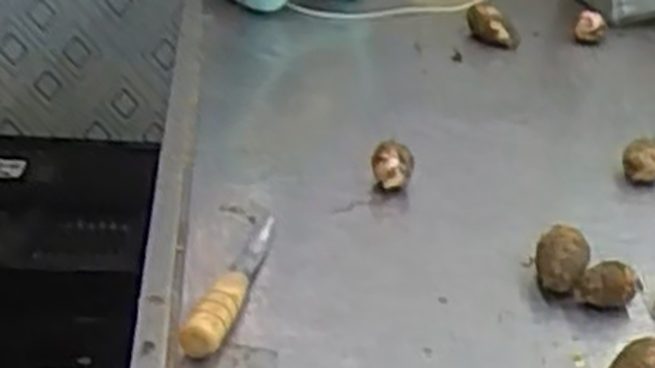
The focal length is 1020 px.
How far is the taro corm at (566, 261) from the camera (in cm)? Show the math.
Edge pixels: (562, 224), (562, 297)
Real size ~ 5.4 cm
Size in pixels = 297 - 224 = 73 px
Distance = focal length * real size / size in pixels = 1020 * 5.4 / 73 = 75.5 cm
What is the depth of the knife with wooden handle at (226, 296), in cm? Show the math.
Edge pixels: (274, 219), (184, 356)
Real size ~ 11.3 cm
Size in pixels = sqrt((274 - 184)**2 + (356 - 219)**2) = 164 px
Distance = focal length * real size / size in pixels = 1020 * 11.3 / 164 = 70.3 cm
